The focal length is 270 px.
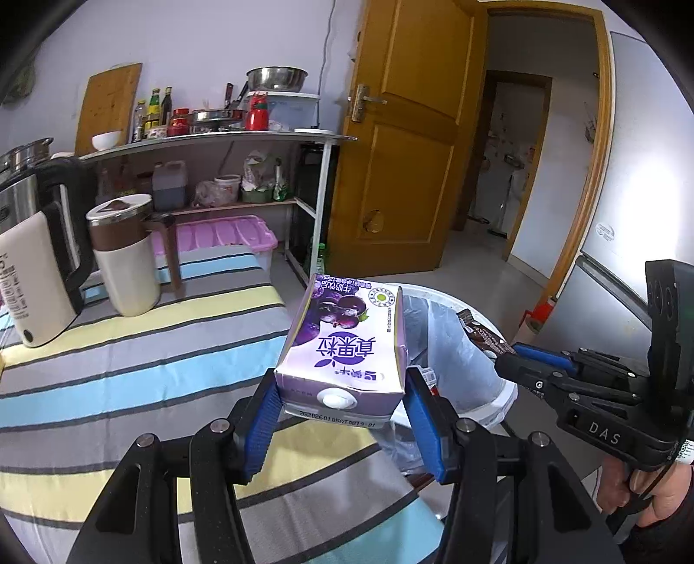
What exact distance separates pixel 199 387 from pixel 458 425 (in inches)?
8.57

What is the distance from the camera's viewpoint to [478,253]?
227.2 cm

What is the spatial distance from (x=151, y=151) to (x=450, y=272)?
6.299 feet

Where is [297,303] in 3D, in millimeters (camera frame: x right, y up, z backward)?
(-209, -2, -1201)

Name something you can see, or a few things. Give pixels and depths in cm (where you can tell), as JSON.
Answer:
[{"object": "table", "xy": [130, 369], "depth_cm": 20.0}, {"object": "white trash bin", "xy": [455, 368], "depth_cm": 37.9}, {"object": "brown-and-cream mug", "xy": [124, 256], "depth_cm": 21.6}, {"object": "kettle", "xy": [39, 256]}, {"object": "purple milk carton", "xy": [347, 347], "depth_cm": 11.0}]

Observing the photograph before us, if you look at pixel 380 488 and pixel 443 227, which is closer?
pixel 380 488

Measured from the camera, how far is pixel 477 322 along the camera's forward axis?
193mm

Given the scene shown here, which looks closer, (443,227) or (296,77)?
(296,77)

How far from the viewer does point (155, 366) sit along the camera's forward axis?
0.695 feet

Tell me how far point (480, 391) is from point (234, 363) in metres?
0.305

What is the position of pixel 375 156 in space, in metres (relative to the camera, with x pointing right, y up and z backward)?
(0.146, 0.670, -1.080)

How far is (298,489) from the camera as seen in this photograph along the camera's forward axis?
153 mm

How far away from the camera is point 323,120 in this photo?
1160 mm

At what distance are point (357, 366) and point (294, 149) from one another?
4.454ft

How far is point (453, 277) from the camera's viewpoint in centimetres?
169.9

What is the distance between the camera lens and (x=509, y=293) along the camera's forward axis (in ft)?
5.533

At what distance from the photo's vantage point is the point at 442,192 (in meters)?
1.362

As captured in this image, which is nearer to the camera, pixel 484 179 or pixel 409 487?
pixel 409 487
